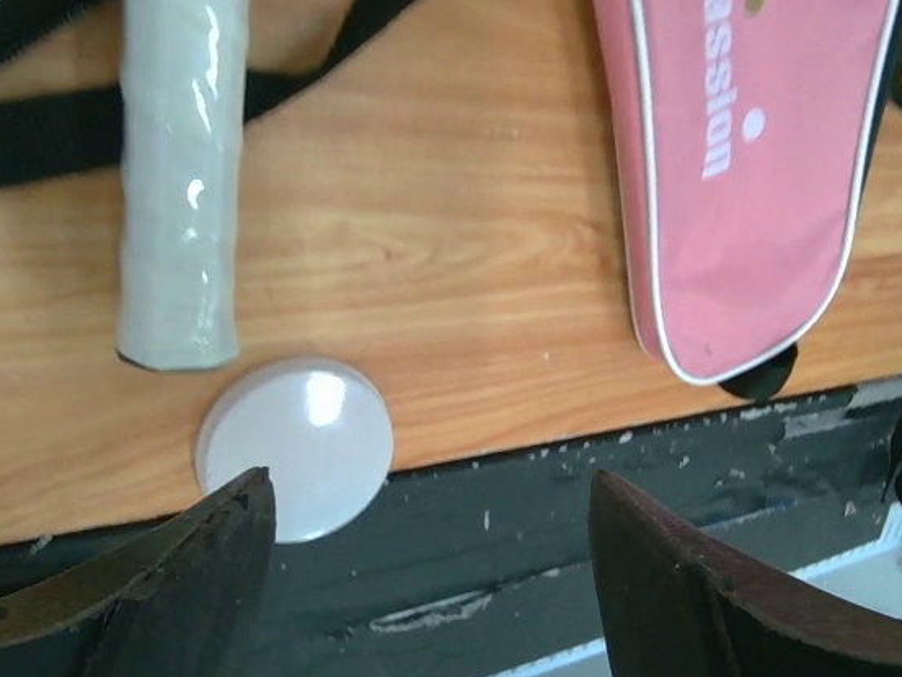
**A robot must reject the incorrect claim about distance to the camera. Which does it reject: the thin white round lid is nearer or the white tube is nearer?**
the thin white round lid is nearer

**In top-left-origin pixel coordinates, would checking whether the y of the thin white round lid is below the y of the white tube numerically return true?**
no

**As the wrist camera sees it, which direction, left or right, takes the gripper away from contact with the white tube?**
right

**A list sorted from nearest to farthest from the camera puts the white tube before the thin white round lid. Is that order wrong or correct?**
correct

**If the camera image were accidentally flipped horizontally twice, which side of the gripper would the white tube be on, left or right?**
left

